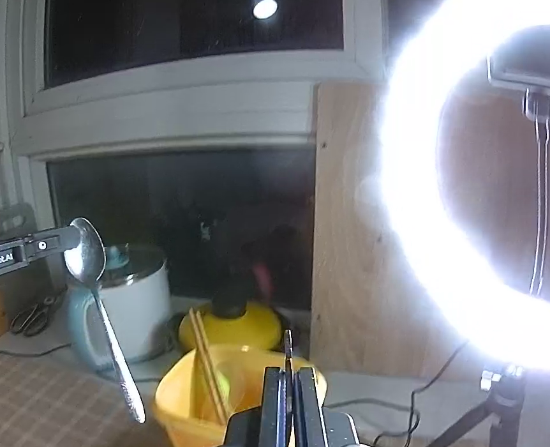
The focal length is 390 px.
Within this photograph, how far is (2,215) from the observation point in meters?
0.671

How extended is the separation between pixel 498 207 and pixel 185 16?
0.555 metres

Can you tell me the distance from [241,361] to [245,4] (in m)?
0.510

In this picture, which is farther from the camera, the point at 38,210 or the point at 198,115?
the point at 38,210

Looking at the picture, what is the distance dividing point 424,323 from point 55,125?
73.2 centimetres

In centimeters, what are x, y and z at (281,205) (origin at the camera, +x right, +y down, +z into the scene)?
(1.1, -3.1, 66.1)

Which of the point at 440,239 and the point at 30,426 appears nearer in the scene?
the point at 440,239

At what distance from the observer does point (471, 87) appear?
458 mm

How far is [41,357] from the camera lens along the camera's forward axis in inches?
22.83

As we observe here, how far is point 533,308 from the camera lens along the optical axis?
0.736 feet

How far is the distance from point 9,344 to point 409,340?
72.8 centimetres

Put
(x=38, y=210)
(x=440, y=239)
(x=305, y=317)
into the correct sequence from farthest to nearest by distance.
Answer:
(x=38, y=210)
(x=305, y=317)
(x=440, y=239)

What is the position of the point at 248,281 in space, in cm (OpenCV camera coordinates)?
(-4.9, 10.8, 72.1)

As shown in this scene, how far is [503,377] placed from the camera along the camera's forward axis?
255 millimetres

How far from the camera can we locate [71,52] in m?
0.643

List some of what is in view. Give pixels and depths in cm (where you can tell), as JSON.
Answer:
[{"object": "yellow tub", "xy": [202, 405], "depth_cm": 37.7}, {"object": "spoon", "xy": [100, 303]}, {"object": "tripod", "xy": [504, 428], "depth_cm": 24.8}]

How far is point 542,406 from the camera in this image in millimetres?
430

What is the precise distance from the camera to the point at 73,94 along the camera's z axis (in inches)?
25.07
